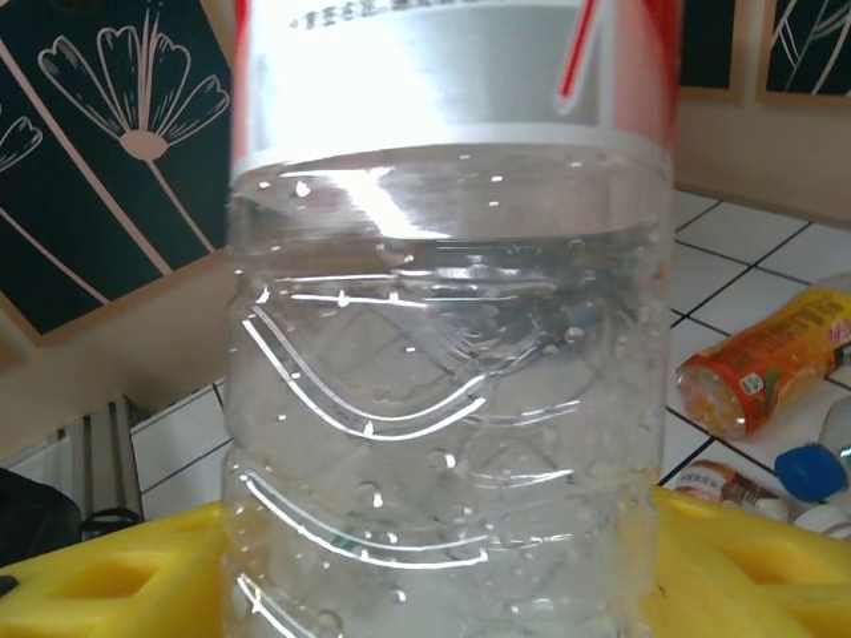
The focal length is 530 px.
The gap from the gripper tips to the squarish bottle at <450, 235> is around 5.1 cm.
